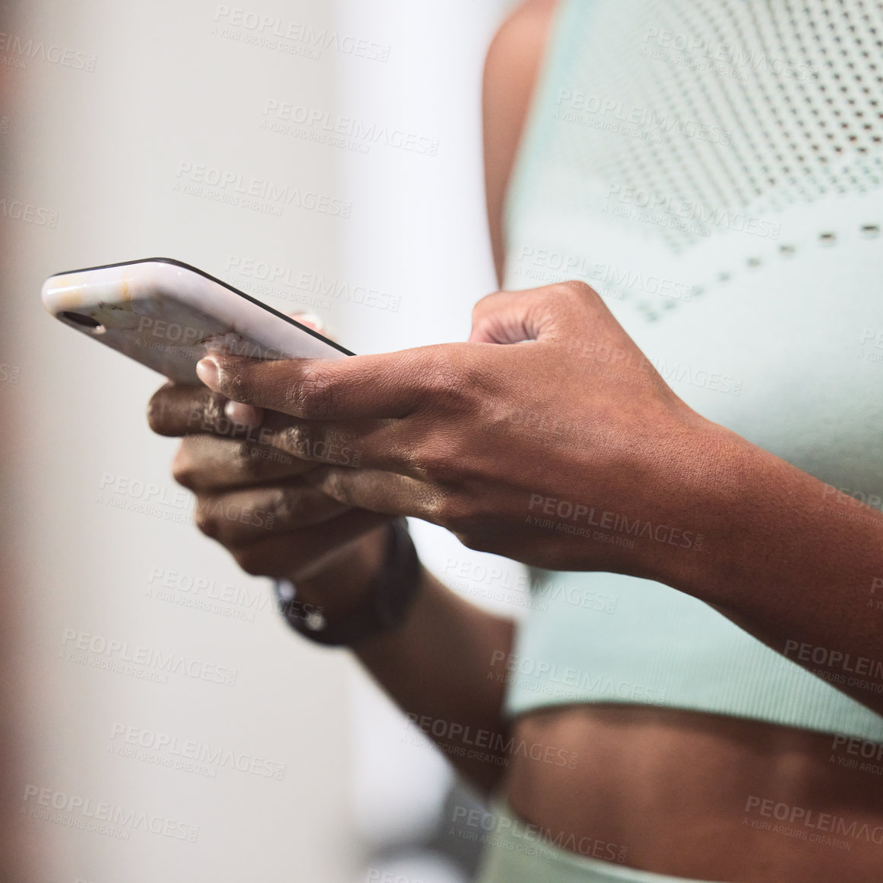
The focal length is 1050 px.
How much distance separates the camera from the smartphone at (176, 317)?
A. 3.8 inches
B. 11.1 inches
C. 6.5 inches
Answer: B. 11.1 inches
